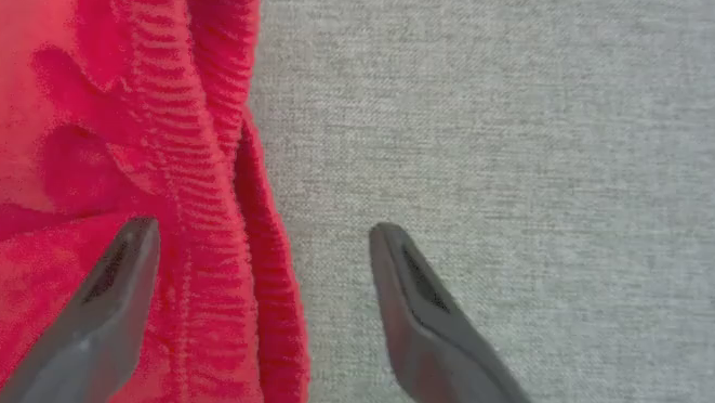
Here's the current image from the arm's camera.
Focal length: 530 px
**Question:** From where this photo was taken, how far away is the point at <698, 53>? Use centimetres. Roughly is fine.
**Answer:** Somewhere near 15 cm.

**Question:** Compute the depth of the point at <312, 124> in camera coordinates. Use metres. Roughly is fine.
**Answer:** The depth is 0.14 m.

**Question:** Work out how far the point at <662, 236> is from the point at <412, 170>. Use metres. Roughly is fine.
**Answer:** Straight line: 0.06 m.

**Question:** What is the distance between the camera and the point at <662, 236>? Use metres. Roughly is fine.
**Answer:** It's 0.15 m away.

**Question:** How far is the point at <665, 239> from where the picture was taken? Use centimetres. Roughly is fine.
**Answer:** That's 15 cm.

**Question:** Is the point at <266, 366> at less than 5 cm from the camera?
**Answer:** No

